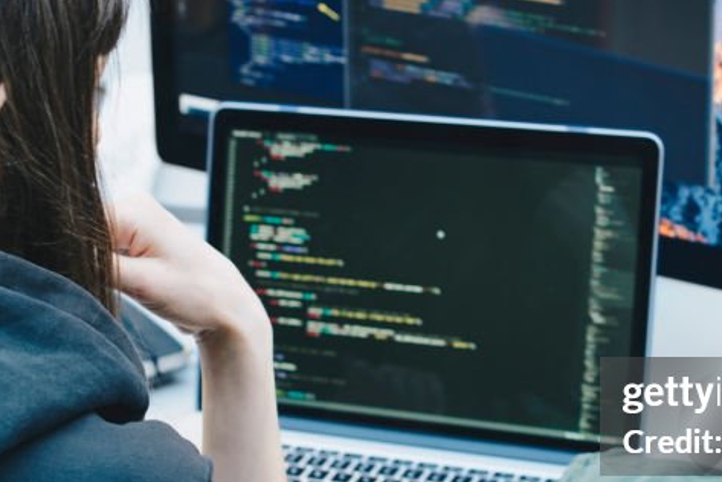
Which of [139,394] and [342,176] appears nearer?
[139,394]

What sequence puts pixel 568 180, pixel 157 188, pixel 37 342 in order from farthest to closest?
1. pixel 157 188
2. pixel 568 180
3. pixel 37 342

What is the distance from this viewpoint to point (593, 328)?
123cm

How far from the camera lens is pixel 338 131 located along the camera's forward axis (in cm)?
127

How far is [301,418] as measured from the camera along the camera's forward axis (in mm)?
1306

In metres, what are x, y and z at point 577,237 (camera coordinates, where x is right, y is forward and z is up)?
(0.17, 1.22, 0.00)

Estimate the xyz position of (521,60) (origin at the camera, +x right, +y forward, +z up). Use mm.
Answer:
(136, 1356, 154)

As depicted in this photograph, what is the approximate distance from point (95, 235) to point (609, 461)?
320mm

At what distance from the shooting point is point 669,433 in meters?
1.07

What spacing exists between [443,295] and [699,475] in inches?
20.0

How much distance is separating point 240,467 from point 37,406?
0.96 feet

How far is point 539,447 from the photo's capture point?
4.07 ft

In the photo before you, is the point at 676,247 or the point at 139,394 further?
the point at 676,247

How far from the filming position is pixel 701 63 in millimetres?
1271

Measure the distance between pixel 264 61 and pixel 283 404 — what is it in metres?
0.34

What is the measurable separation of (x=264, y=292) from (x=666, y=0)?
400mm

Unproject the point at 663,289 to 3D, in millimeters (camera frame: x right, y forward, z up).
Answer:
(287, 1508, -46)

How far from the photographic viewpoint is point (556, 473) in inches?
48.0

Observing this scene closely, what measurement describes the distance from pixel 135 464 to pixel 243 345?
0.29 meters

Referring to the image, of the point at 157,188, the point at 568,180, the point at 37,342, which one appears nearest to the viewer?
the point at 37,342

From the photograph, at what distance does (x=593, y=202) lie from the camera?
3.98ft

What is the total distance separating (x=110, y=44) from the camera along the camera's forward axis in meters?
0.92
